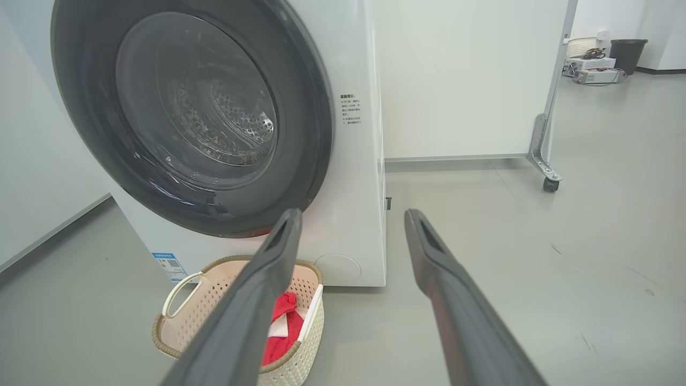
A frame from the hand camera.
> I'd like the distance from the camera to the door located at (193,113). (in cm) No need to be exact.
The z-distance from the camera to the door located at (193,113) is 47 cm.
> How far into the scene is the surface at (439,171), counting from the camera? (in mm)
The surface at (439,171) has a depth from the camera of 1083 mm.
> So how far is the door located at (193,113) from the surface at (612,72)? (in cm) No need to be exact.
The door located at (193,113) and the surface at (612,72) are 299 cm apart.
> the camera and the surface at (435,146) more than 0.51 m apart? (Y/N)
Y
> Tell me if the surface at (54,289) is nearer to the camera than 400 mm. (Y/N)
N
